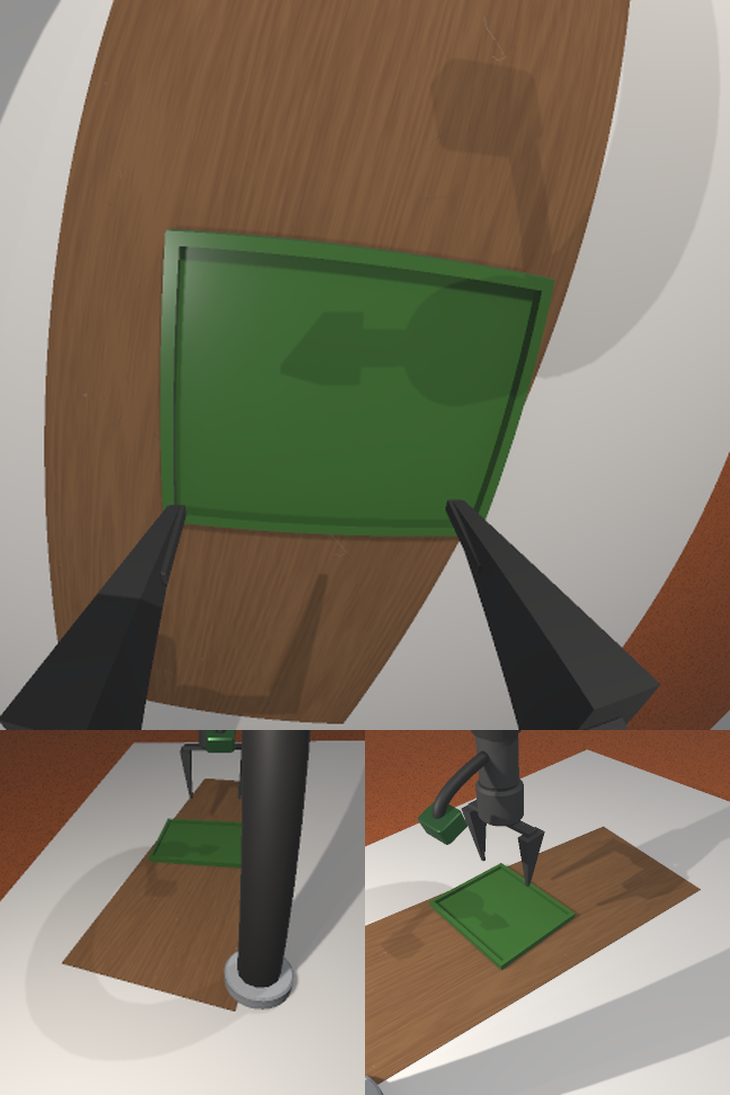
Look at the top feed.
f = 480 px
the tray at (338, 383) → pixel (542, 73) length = 19.5 cm.
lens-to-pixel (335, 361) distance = 23.6 cm.
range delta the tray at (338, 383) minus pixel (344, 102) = 4.3 cm.
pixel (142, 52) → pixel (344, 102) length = 9.8 cm.
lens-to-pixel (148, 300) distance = 21.2 cm.
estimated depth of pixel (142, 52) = 17.0 cm.
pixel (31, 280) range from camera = 19.7 cm.
